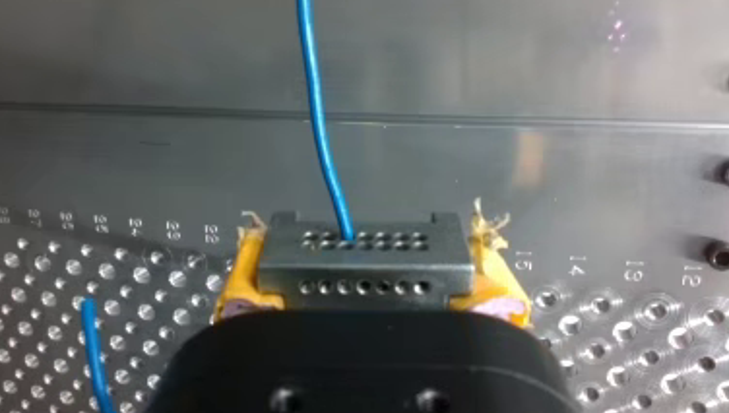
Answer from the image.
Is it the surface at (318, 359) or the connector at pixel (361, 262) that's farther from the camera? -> It's the connector at pixel (361, 262).
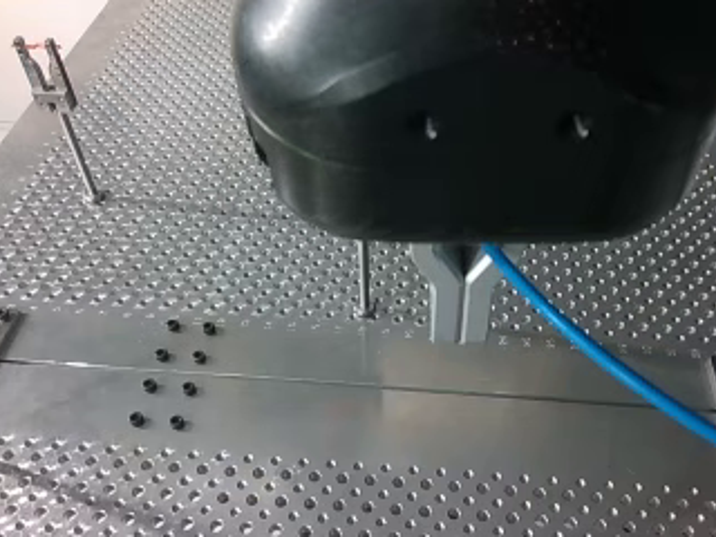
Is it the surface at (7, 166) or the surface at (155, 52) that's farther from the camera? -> It's the surface at (155, 52).
